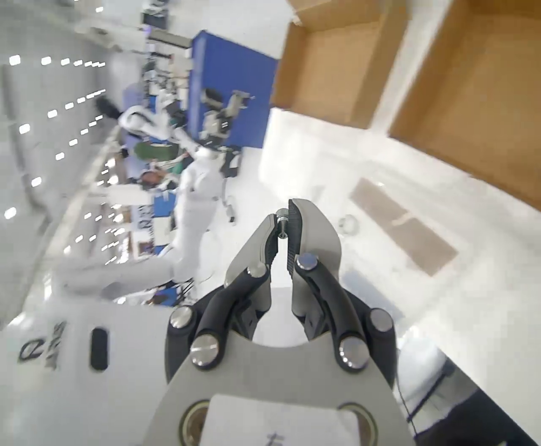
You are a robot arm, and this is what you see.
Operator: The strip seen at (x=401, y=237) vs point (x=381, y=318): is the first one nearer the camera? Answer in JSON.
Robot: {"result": false}
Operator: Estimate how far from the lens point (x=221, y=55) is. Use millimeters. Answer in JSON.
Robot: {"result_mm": 1199}
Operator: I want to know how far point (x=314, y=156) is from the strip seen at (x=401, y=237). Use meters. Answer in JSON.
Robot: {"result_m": 0.293}
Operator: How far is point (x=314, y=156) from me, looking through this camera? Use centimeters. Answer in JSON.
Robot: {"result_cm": 54.5}
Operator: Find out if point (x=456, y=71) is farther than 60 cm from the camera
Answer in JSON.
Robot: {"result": false}
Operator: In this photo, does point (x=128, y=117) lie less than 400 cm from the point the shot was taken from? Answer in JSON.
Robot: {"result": true}
